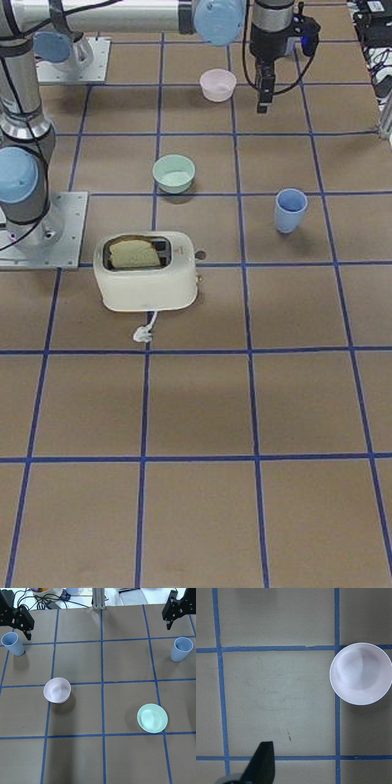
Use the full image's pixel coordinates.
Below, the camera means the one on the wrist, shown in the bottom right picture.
tool tip to the pink bowl at (361, 673): 13.9 inches
